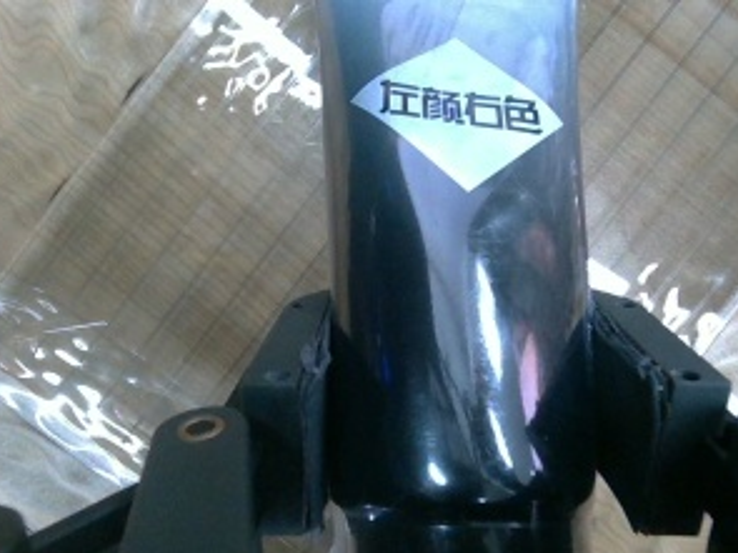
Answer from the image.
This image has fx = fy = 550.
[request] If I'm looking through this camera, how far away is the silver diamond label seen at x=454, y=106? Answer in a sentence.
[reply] The distance from the camera to the silver diamond label seen at x=454, y=106 comes out to 3.1 inches.
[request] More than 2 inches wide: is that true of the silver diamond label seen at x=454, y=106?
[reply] No
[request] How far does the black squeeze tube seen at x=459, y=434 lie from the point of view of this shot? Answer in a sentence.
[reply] The distance from the camera to the black squeeze tube seen at x=459, y=434 is 3.0 inches.
